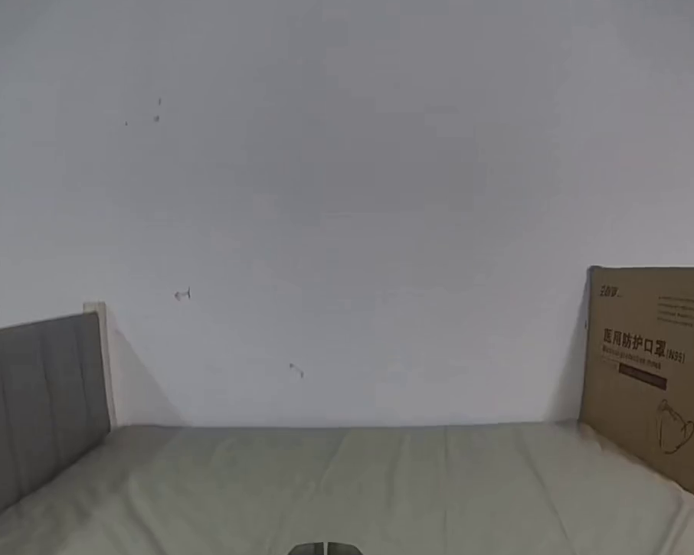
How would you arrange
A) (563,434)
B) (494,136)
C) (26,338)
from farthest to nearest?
1. (494,136)
2. (563,434)
3. (26,338)

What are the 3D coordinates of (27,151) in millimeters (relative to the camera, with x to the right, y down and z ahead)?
(-1061, -481, 1199)

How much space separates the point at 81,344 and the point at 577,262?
1.49 metres

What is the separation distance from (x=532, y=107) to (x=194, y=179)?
106.4 centimetres

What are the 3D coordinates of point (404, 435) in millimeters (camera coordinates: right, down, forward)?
(159, 426, 1126)

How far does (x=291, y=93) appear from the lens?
1241mm

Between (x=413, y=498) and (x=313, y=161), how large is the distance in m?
0.93

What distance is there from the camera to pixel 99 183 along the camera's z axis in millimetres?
1211

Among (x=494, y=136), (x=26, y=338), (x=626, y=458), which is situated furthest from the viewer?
(x=494, y=136)

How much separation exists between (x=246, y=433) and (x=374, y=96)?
3.441 ft

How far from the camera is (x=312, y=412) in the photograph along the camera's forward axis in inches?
48.39

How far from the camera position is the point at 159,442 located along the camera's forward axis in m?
1.03

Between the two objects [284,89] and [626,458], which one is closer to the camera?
[626,458]

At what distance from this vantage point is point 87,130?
121.1cm

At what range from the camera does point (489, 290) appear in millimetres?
1264

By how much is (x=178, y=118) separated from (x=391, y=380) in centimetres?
101.7

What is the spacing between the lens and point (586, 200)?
1.28m

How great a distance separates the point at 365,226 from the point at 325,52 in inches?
22.22

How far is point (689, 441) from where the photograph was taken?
748 millimetres

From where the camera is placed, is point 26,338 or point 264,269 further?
point 264,269

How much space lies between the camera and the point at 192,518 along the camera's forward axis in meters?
0.66

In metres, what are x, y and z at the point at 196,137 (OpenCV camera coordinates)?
(-0.439, -0.432, 1.226)
